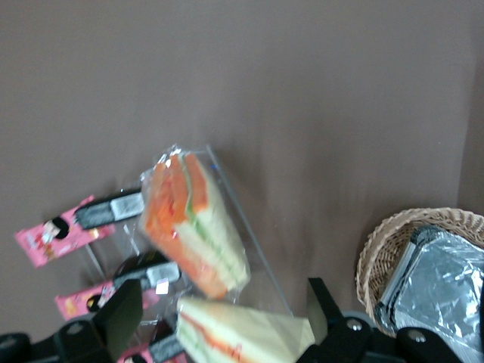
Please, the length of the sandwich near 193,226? 15.0 cm
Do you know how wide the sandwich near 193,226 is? 5.7 cm
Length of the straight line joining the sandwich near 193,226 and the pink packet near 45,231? 28.2 cm
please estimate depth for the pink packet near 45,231 37.1 cm
